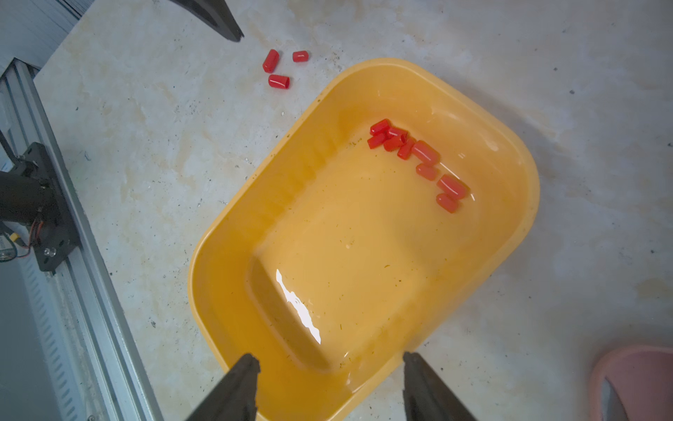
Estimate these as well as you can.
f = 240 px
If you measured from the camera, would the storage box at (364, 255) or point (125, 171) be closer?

The closer one is the storage box at (364, 255).

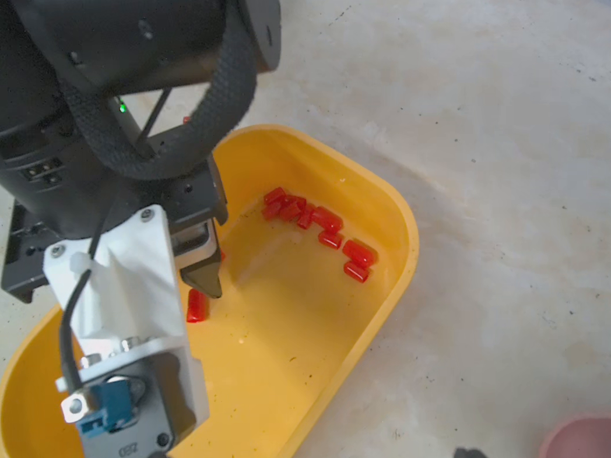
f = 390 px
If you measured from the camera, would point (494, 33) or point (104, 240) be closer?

The closer one is point (104, 240).

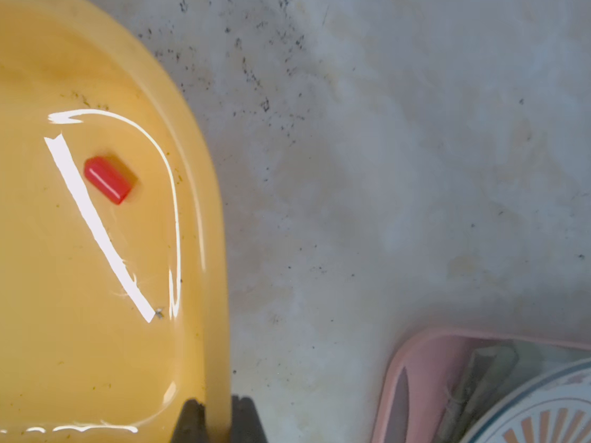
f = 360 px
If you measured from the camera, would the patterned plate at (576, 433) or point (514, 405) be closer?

The closer one is point (514, 405).

